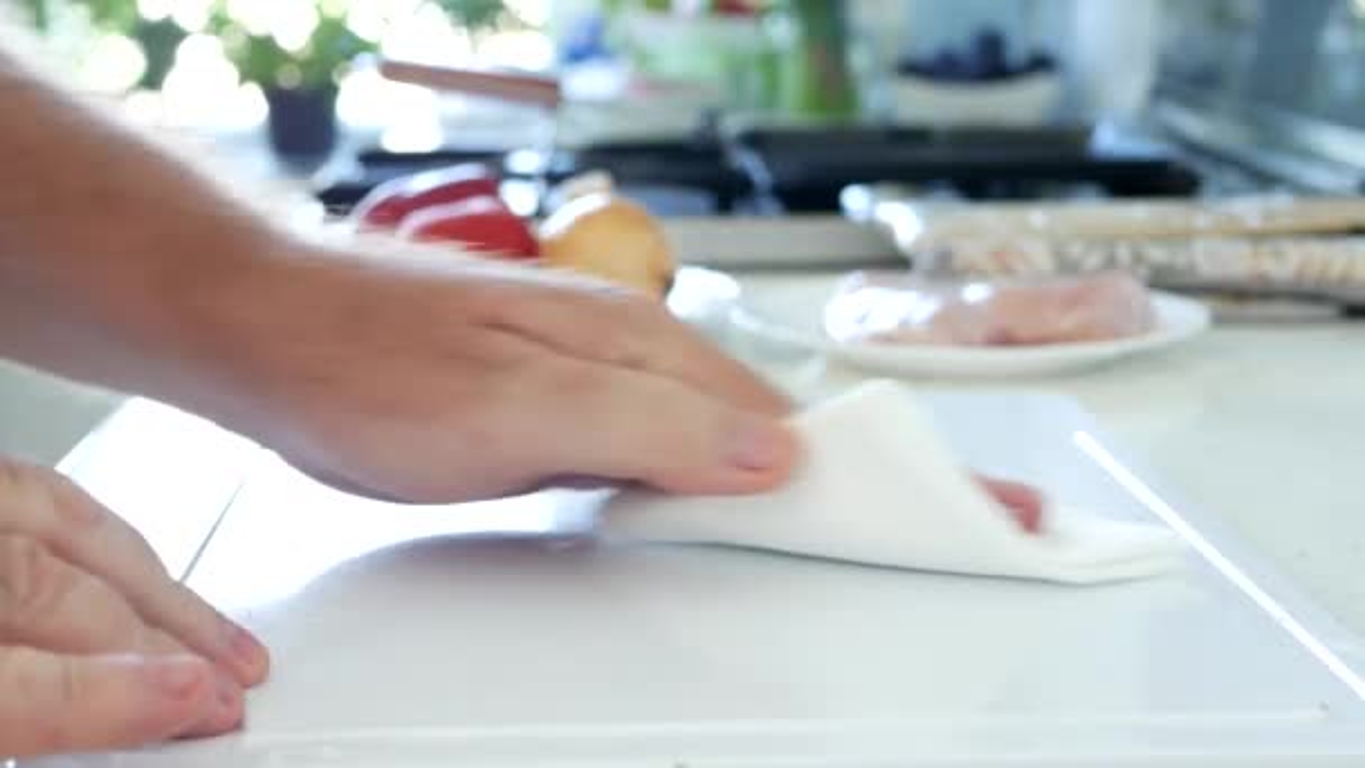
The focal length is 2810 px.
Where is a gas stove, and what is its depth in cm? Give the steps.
Pixel: (825, 167)
Endpoints: (319, 194), (1195, 167)
Span in pixels = √((1195 - 319)² + (194 - 167)²) = 876 px
Physical span ≈ 58.4 cm
Depth = focal length × physical span / span in pixels = 2810 × 58.4 / 876 = 187.3 cm
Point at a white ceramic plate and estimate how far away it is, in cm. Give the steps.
Pixel: (807, 331)
Endpoints: (730, 317), (1202, 331)
Span in pixels = √((1202 - 730)² + (331 - 317)²) = 472 px
Physical span ≈ 23.6 cm
Depth = focal length × physical span / span in pixels = 2810 × 23.6 / 472 = 140.5 cm
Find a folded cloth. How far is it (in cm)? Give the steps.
Pixel: (896, 508)
Endpoints: (618, 495), (1179, 544)
Span in pixels = √((1179 - 618)² + (544 - 495)²) = 563 px
Physical span ≈ 20.2 cm
Depth = focal length × physical span / span in pixels = 2810 × 20.2 / 563 = 100.8 cm
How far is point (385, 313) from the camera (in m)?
1.00
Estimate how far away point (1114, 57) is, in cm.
232.8
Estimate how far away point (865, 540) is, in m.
1.00
